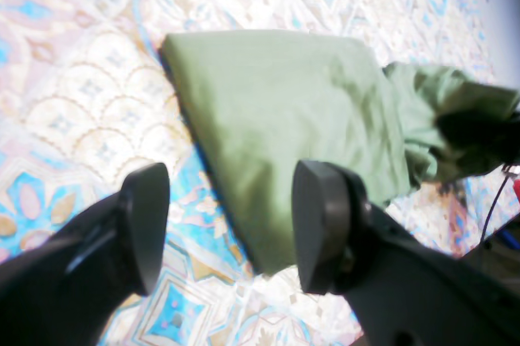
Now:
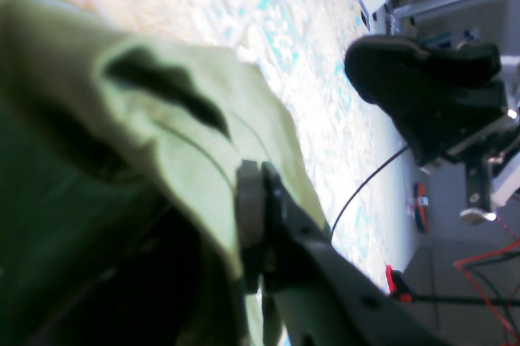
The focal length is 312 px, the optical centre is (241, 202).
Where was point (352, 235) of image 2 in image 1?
hidden
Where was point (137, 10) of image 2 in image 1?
out of view
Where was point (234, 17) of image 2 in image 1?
out of view
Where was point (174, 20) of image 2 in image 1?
out of view
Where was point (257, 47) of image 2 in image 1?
out of view
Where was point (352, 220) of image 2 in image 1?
hidden
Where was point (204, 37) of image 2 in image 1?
out of view
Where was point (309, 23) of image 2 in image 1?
out of view
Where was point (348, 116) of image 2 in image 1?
[442, 19]
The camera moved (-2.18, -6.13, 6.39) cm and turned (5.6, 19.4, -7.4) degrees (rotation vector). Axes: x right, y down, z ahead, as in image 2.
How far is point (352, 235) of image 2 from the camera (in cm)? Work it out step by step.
In image 1: hidden, so can't triangulate
Estimated depth ≈ 51.9 cm
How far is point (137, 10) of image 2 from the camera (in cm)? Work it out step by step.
In image 1: out of view, so can't triangulate
Estimated depth ≈ 19.1 cm
